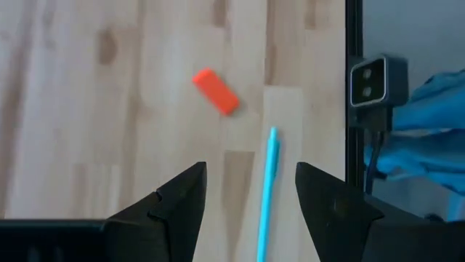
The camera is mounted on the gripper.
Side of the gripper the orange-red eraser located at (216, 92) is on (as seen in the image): left
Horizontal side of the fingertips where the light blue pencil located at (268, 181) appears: right
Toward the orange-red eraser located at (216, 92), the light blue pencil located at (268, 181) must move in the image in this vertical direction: up.
